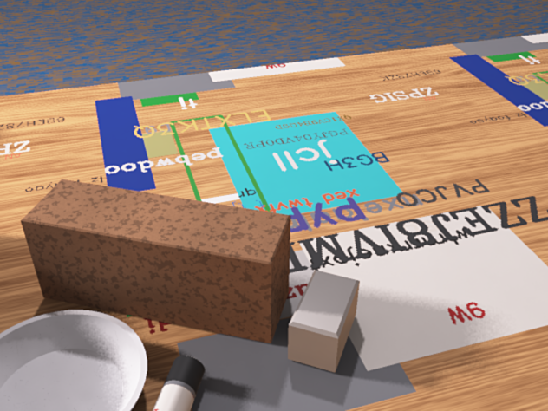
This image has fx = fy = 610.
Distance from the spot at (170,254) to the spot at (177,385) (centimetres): 5.6
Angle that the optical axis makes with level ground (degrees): 36
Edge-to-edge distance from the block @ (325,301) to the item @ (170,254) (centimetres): 1.1
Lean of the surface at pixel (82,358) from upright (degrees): 90
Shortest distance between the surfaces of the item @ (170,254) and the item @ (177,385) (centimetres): 2.6
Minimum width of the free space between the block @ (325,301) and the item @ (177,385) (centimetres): 3.8
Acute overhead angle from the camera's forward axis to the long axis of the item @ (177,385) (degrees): 12
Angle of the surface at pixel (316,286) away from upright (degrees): 90
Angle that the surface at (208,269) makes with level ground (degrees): 90
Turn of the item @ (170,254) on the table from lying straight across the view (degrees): 15
